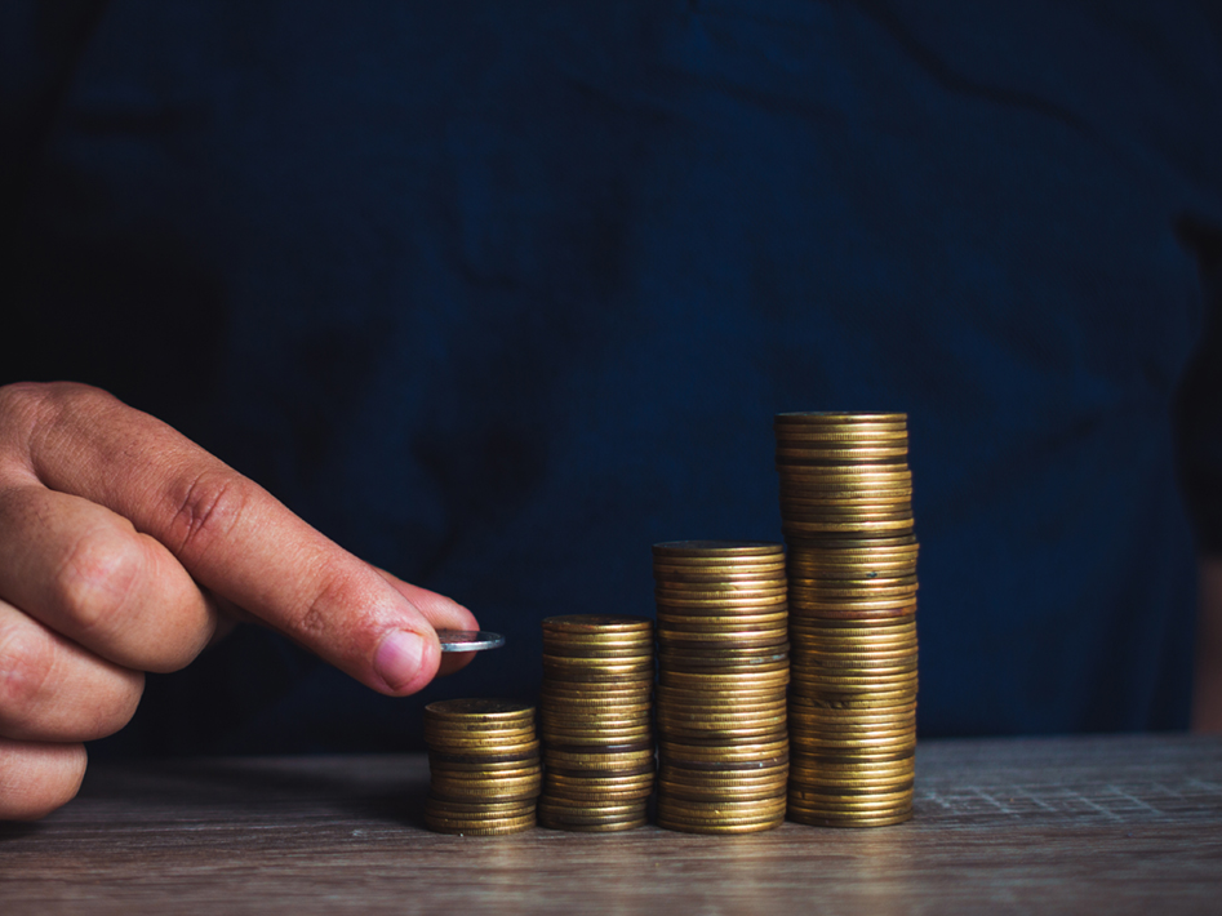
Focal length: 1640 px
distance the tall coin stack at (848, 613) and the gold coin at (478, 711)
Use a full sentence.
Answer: Measured in 3D, the distance from the tall coin stack at (848, 613) to the gold coin at (478, 711) is 7.1 centimeters.
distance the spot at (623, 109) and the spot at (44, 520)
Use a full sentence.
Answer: Measured in 3D, the distance from the spot at (623, 109) to the spot at (44, 520) is 17.5 centimeters.
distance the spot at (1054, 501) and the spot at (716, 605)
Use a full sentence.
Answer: Measured in 3D, the distance from the spot at (1054, 501) to the spot at (716, 605) is 14.4 centimeters.
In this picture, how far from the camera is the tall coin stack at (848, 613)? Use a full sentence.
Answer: From the lens, the tall coin stack at (848, 613) is about 30.5 centimeters away.
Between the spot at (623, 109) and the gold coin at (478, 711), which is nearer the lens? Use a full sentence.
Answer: Of the gold coin at (478, 711) and the spot at (623, 109), the shallower in depth is the gold coin at (478, 711).
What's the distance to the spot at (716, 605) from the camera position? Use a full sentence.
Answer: The distance between the lens and the spot at (716, 605) is 30.3 centimeters.
